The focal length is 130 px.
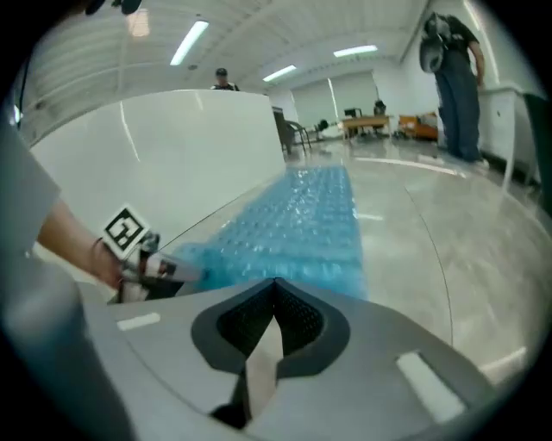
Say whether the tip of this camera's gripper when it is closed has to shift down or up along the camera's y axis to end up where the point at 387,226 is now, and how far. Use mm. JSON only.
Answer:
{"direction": "up", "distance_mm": 29}

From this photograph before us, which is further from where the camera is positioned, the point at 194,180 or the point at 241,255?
the point at 194,180

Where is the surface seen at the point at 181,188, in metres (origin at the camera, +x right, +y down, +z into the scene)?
(-0.369, -0.113, 0.442)

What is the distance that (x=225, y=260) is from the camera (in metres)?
0.290

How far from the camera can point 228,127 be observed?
1.870 ft

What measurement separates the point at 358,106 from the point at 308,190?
18.260 feet

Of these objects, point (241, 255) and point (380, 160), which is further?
point (380, 160)

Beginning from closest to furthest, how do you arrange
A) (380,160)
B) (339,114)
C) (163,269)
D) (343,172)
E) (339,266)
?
(163,269)
(339,266)
(343,172)
(380,160)
(339,114)

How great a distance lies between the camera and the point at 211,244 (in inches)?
14.13

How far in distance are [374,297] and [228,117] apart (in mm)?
847

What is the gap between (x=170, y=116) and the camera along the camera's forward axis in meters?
0.344

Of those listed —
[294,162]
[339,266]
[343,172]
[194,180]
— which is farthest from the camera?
[294,162]

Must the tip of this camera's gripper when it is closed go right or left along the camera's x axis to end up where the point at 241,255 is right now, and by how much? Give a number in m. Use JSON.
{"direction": "left", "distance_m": 0.075}

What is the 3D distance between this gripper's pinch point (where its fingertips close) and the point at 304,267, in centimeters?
14.4

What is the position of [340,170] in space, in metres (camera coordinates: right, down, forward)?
(0.373, -0.272, 0.690)

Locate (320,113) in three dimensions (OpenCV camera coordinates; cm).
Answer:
(180.0, -420.3, 432.5)

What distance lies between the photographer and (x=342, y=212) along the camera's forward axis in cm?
34.4

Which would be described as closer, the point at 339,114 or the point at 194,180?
the point at 194,180

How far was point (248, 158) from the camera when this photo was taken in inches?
27.81

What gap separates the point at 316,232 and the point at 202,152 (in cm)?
55.2

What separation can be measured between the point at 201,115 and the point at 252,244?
1.944ft

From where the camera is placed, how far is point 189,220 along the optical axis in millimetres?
481

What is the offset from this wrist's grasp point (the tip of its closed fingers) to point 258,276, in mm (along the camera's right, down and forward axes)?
(-27, 60, 129)

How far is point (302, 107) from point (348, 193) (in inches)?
243.02

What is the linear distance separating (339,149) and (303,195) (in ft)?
4.964

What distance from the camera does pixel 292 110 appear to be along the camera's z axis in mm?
4704

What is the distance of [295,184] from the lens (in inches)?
24.82
